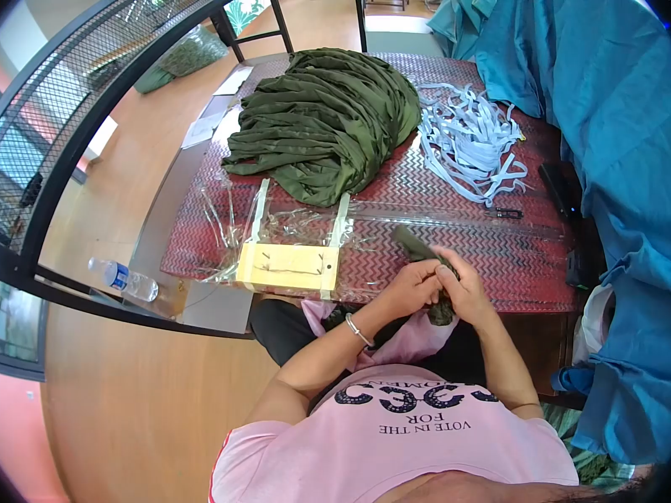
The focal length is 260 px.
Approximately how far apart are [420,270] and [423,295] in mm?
37

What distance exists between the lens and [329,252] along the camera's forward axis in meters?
0.481

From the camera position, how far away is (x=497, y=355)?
0.316m

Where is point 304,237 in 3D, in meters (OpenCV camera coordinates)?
(-0.062, -0.027, 0.519)

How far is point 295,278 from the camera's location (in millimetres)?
478

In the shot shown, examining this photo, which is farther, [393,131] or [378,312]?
[393,131]

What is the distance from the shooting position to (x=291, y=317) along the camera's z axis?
1.886 feet

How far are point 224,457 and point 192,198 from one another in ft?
2.028

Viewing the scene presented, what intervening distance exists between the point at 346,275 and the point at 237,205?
1.015 ft

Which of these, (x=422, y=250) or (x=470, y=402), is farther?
(x=422, y=250)

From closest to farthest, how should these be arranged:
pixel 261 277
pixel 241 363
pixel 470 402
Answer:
pixel 470 402, pixel 261 277, pixel 241 363

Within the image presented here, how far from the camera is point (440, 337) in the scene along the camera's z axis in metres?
0.513

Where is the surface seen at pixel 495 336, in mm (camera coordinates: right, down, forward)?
(239, 127, 320)

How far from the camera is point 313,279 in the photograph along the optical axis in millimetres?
471

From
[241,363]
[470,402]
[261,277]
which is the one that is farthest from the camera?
[241,363]

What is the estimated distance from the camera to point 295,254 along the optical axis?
489 millimetres

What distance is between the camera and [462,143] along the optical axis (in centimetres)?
51.1

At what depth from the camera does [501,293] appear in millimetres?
420

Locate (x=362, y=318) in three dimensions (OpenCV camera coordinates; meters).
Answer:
(0.039, 0.097, 0.368)

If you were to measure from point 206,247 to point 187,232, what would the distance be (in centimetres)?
8.7

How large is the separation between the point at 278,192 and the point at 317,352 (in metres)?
0.366

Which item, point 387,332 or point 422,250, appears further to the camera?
point 387,332

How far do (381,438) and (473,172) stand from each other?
0.529 metres
